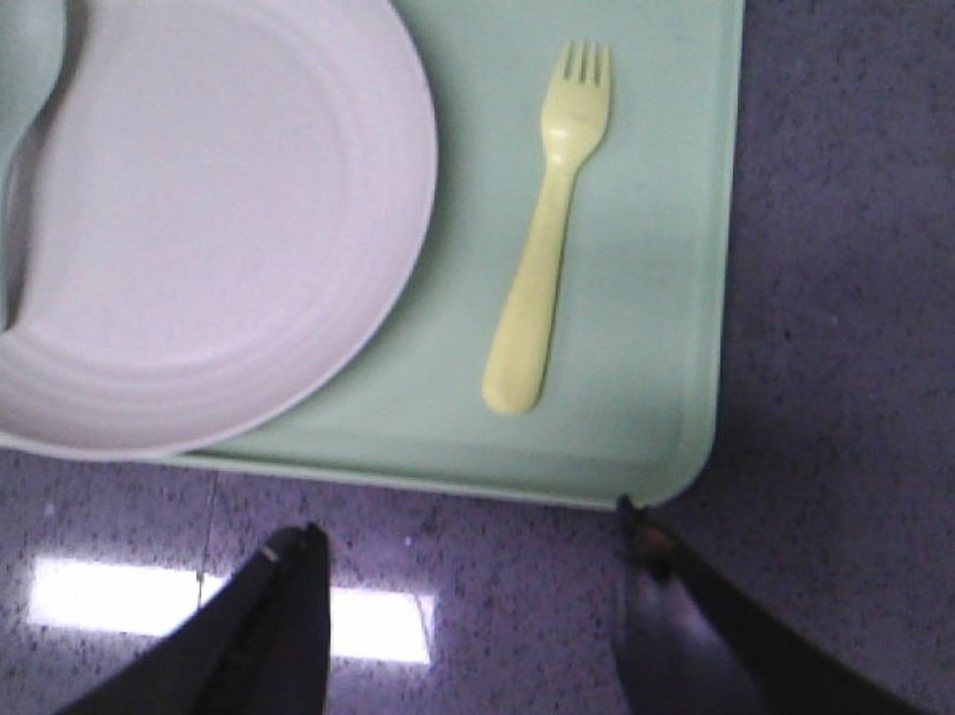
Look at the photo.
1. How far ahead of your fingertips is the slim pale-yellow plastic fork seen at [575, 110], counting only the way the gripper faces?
~23.0 centimetres
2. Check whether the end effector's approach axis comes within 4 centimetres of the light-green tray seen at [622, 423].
no
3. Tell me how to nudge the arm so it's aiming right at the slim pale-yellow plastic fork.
right by 4.4 centimetres, up by 5.5 centimetres
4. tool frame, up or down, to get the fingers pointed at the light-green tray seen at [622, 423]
down
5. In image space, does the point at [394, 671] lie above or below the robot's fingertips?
below
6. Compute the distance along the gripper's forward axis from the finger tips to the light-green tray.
~17.7 centimetres
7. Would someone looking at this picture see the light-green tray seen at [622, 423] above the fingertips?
yes
